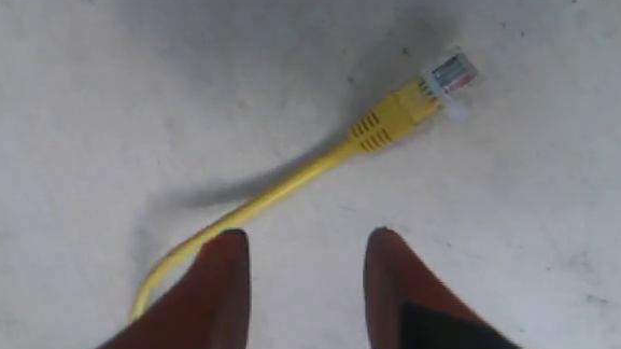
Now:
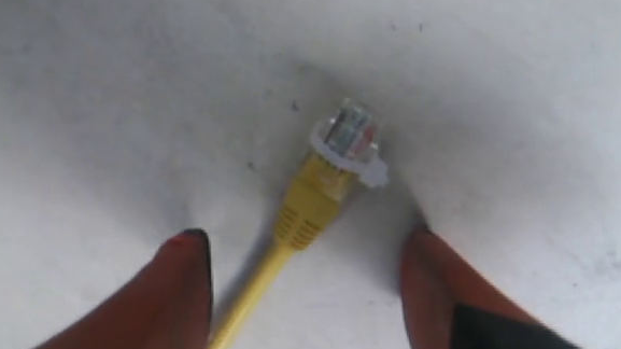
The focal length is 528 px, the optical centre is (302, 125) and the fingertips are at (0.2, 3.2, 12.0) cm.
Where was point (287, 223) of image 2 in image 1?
[367, 126]
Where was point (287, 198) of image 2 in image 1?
[377, 106]
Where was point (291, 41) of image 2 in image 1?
[424, 3]
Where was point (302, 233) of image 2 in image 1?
[375, 138]
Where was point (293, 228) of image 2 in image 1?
[369, 132]
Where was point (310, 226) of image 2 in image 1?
[384, 134]
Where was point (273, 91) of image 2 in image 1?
[393, 33]
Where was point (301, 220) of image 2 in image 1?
[379, 127]
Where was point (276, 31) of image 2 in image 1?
out of view
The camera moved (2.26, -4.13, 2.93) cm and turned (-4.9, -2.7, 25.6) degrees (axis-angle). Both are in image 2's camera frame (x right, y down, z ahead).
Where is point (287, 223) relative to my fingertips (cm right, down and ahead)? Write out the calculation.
Same point in image 1: (367, 126)
Lens distortion: small
With the camera's turn undone = (367, 126) rotated by (4.9, 2.7, -25.6) degrees = (376, 48)
Shift in y = 48 - 223 = -175 px
Pixels from centre = 48 - 125 = -77 px
Depth = (focal length * move down - pixels from centre * move ahead) / shift = (528 * (-4.13) - (-77) * 2.93) / (-175) = (-2180.64 - (-225.61)) / (-175) = -1955.03 / (-175) = 11.2 cm
Right of the camera = (x - centre x) * depth / focal length = (287 - 302) * 11.2 / 528 = -0.3 cm
Down from the camera = (y - centre y) * depth / focal length = (223 - 125) * 11.2 / 528 = 2.1 cm
Offset = (right, down, depth) - fingertips = (-0.3, 2.1, 11.2) - (0.2, 3.2, 12.0) = (-0.5, -1.1, -0.8) cm
Is that point where the fingertips would close? maybe
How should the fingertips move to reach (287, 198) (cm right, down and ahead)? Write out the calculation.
Same point in image 1: (377, 106)
Lens distortion: small
With the camera's turn undone = (377, 106) rotated by (4.9, 2.7, -25.6) degrees = (377, 25)
Shift in y = 25 - 198 = -173 px
Pixels from centre = 25 - 125 = -100 px
Depth = (focal length * move down - pixels from centre * move ahead) / shift = (528 * (-4.13) - (-100) * 2.93) / (-173) = (-2180.64 - (-293)) / (-173) = -1887.64 / (-173) = 10.9 cm
Right of the camera = (x - centre x) * depth / focal length = (287 - 302) * 10.9 / 528 = -0.3 cm
Down from the camera = (y - centre y) * depth / focal length = (198 - 125) * 10.9 / 528 = 1.5 cm
Offset = (right, down, depth) - fingertips = (-0.3, 1.5, 10.9) - (0.2, 3.2, 12.0) = (-0.5, -1.7, -1.1) cm
Is that point where the fingertips would close? no
